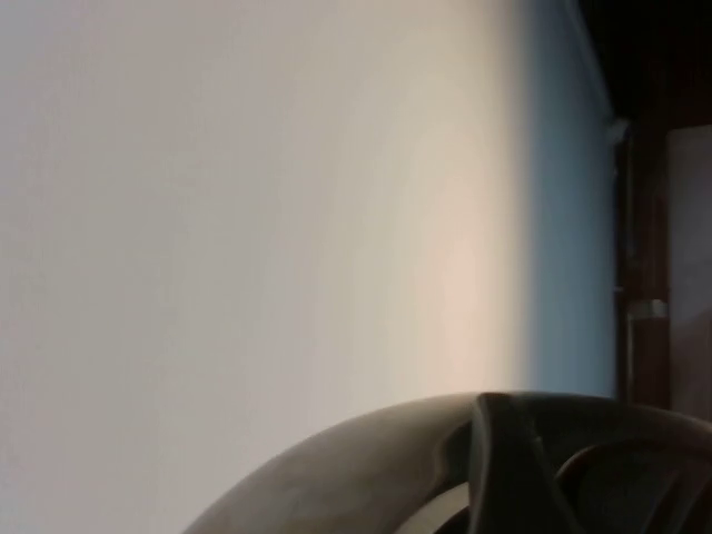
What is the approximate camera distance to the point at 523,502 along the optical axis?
0.257ft

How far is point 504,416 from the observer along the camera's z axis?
10.1cm

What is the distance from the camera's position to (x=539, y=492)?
0.266 feet

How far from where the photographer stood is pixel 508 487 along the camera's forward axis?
0.081 metres

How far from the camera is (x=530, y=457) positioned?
0.090 metres
